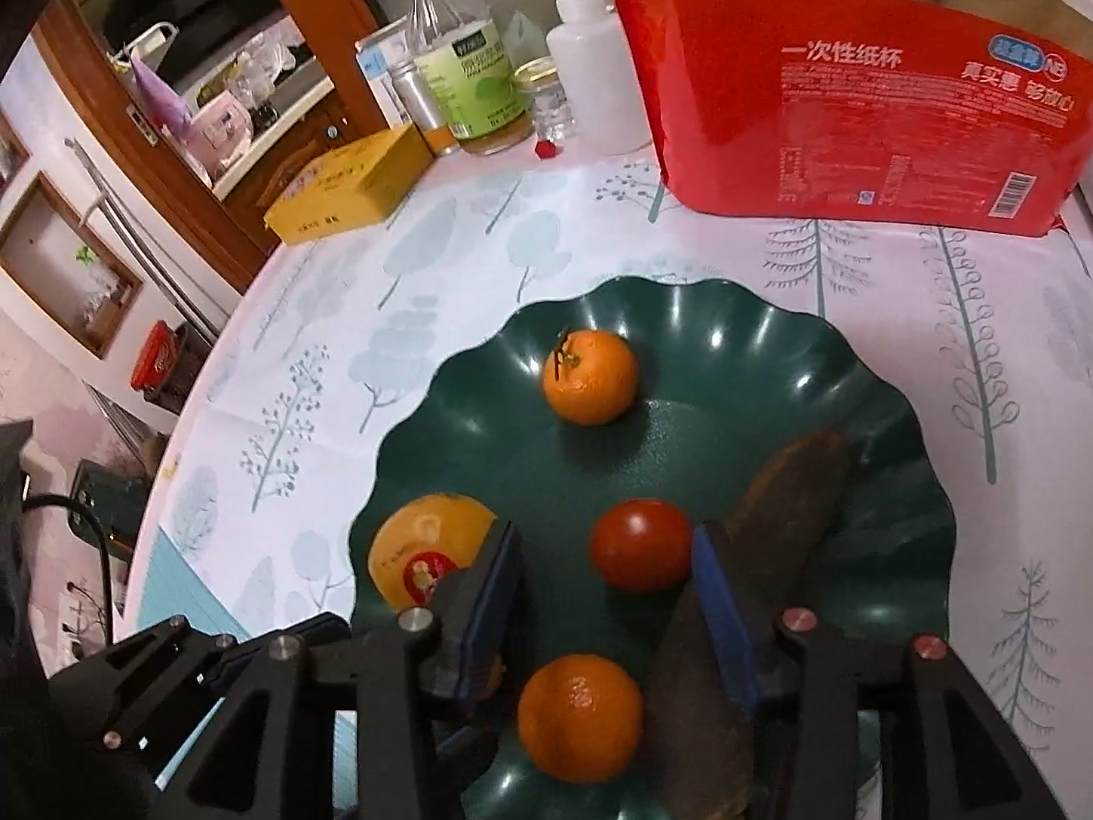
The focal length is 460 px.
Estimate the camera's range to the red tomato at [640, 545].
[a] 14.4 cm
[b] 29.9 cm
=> a
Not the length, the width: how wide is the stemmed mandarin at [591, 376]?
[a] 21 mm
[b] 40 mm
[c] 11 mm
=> b
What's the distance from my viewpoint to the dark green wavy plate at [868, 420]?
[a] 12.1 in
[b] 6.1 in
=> b
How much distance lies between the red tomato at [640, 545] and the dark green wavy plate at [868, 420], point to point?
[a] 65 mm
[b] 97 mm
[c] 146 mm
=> b
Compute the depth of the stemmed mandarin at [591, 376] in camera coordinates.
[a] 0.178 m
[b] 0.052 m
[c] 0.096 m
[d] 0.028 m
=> a
